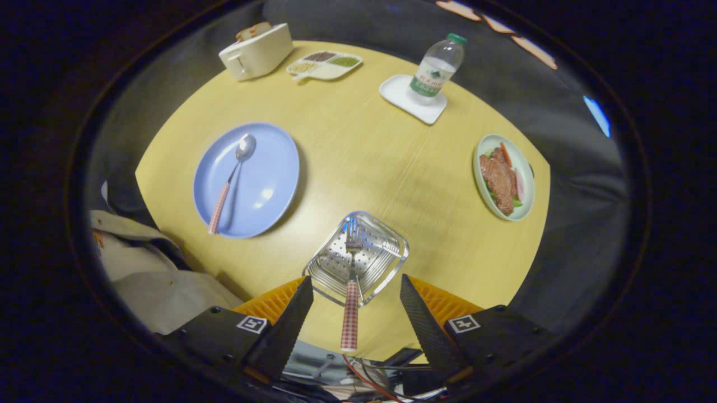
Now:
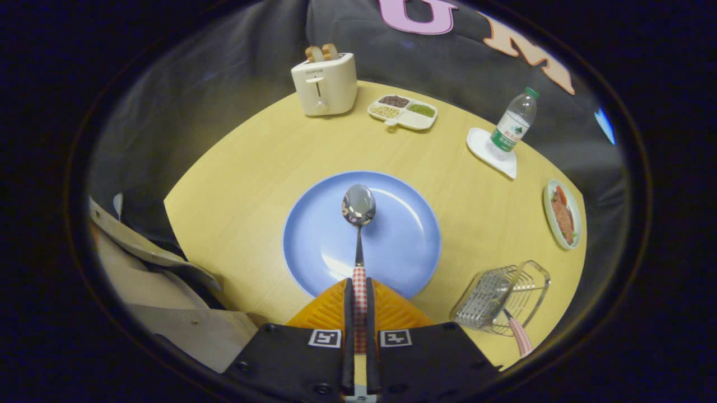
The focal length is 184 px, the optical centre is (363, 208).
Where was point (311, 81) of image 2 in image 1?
[231, 58]
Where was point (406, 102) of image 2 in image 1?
[332, 56]
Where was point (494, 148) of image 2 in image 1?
[412, 93]
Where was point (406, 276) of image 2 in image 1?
[274, 211]
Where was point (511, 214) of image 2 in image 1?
[412, 161]
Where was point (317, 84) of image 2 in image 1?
[238, 59]
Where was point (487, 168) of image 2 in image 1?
[396, 113]
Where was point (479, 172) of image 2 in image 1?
[382, 116]
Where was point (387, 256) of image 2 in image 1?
[263, 194]
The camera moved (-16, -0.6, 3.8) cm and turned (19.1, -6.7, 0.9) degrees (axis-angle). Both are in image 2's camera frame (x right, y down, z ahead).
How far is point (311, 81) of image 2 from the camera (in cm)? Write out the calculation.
In image 1: (231, 58)
Lens distortion: too large to triangulate
Depth by eye: about 27.4 cm
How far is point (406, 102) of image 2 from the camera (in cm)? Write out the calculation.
In image 1: (332, 56)
Lens distortion: too large to triangulate
Depth by eye: about 39.7 cm
